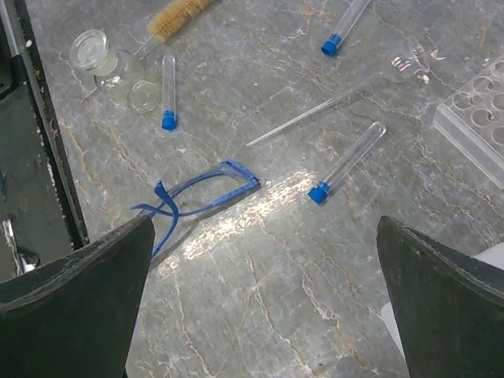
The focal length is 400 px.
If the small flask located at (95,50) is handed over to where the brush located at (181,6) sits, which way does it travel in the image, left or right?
right
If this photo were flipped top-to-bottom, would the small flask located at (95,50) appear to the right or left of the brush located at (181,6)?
left
